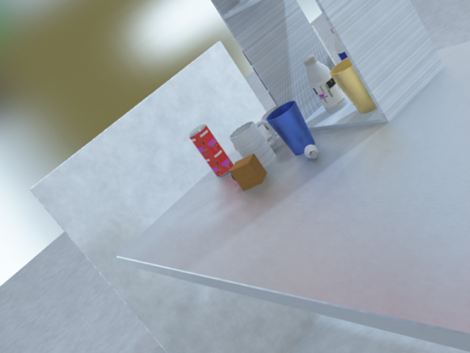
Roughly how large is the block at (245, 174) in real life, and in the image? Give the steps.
True size: about 6.5 cm
Endpoints: (236, 180), (261, 164)
Size in pixels = sqrt((261 - 236)^2 + (180 - 164)^2) = 30 px
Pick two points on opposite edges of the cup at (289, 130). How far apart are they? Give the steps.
True size: about 6.3 cm
Endpoints: (280, 137), (304, 120)
Size in pixels = sqrt((304 - 280)^2 + (137 - 120)^2) = 29 px
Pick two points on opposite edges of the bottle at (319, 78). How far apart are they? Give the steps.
True size: about 14.2 cm
Endpoints: (307, 57), (339, 110)
Size in pixels = sqrt((339 - 307)^2 + (110 - 57)^2) = 62 px
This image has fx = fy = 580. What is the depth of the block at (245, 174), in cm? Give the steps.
Depth = focal length * true size / size in pixels = 580 * 6.5 / 30 = 125.7 cm
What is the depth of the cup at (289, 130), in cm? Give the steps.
Depth = focal length * true size / size in pixels = 580 * 6.3 / 29 = 126.0 cm
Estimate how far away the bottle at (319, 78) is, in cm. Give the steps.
Depth = focal length * true size / size in pixels = 580 * 14.2 / 62 = 132.8 cm
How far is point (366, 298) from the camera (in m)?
0.72
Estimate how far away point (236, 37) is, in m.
1.33
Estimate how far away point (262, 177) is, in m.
1.27
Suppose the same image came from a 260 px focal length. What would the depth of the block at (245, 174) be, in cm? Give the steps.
Depth = focal length * true size / size in pixels = 260 * 6.5 / 30 = 56.3 cm
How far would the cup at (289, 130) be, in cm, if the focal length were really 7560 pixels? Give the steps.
Depth = focal length * true size / size in pixels = 7560 * 6.3 / 29 = 1642.3 cm
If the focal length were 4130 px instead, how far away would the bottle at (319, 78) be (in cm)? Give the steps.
Depth = focal length * true size / size in pixels = 4130 * 14.2 / 62 = 945.9 cm
